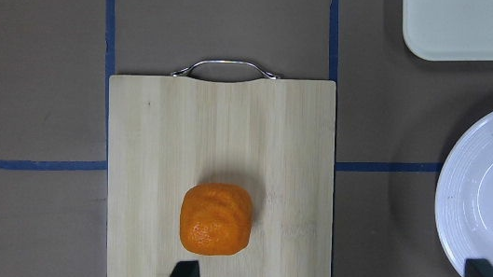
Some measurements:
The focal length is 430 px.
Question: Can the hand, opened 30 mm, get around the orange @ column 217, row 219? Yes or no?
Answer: No

